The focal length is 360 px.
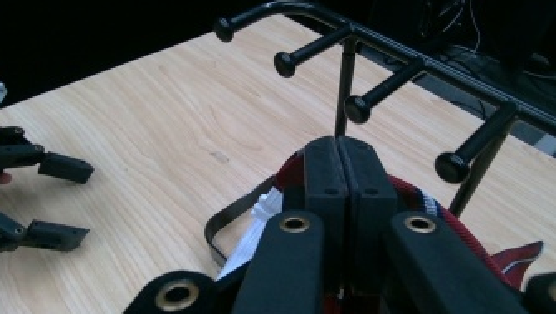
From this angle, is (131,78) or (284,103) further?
(131,78)

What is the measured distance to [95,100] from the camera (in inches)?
17.85

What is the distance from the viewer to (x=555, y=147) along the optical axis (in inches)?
49.03

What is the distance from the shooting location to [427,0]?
143.6 centimetres

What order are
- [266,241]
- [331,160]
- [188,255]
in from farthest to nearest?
[188,255], [331,160], [266,241]

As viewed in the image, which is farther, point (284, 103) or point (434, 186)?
point (284, 103)

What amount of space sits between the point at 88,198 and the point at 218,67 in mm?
242

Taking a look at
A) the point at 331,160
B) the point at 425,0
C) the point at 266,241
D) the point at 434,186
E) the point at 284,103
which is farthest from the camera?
the point at 425,0

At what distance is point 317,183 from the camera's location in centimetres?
8.3

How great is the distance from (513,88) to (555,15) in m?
0.429

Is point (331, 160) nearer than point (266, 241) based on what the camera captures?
No

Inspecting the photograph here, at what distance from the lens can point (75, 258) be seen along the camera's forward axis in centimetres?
30.9

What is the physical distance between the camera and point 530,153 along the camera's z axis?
1.264 ft

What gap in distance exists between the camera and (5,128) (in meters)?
0.322

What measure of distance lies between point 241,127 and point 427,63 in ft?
0.916

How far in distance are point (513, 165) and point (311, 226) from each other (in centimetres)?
39.3

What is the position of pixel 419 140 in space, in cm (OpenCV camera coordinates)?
(16.1, -1.9, 40.0)

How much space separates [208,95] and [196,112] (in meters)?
0.034

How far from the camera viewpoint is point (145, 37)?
3.398 ft

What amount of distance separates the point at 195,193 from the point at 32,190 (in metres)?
0.153

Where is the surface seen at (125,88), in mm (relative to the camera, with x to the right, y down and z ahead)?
(-191, -86, 469)

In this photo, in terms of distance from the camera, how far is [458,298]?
0.051 metres

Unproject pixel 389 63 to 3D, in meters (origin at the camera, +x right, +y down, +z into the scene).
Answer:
(0.509, -0.424, 1.605)
